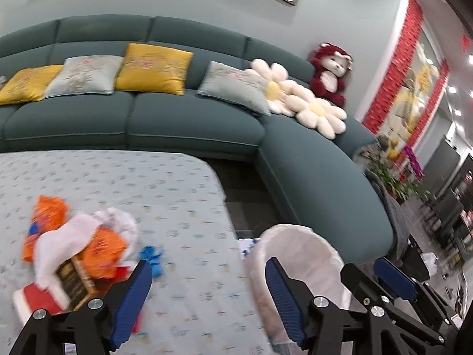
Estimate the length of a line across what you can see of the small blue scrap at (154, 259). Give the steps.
Actual size ≈ 5.4 cm
Edges: (145, 246), (163, 272)
Size in pixels = √((163 - 145)² + (272 - 246)²) = 32 px
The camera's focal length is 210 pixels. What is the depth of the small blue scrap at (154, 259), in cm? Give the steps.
Distance from the camera = focal length · actual size / size in pixels = 210 · 5.4 / 32 = 35.4 cm
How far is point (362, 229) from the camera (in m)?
0.664
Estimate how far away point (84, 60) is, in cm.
85.6
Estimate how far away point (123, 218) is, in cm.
34.4
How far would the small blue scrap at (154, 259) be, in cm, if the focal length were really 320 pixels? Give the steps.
Distance from the camera = focal length · actual size / size in pixels = 320 · 5.4 / 32 = 54.0 cm
